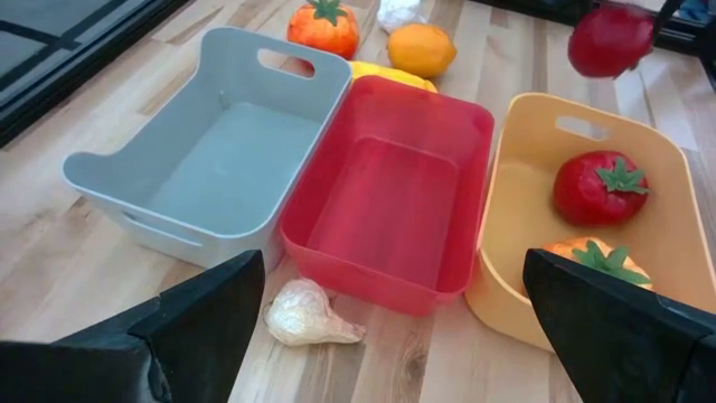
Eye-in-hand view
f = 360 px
**In image pixel coordinates, with x growing rightward, does the orange located at x=421, y=48 have a smaller x value than the garlic bulb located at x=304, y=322?**
No.

**In image terms, which way, left or right, should the gripper shift to go from the garlic bulb over to the orange located at x=421, y=48?**
Right.

**If the orange located at x=421, y=48 were perfectly sharp in this shot, would any blur on the garlic bulb come from it being behind the focus or in front of the focus?**
In front of the focus.

**Under the convention that brightness falls off with distance from the lens in a depth image, which object shows up more dimly, the garlic bulb or the orange located at x=421, y=48?**
The orange.

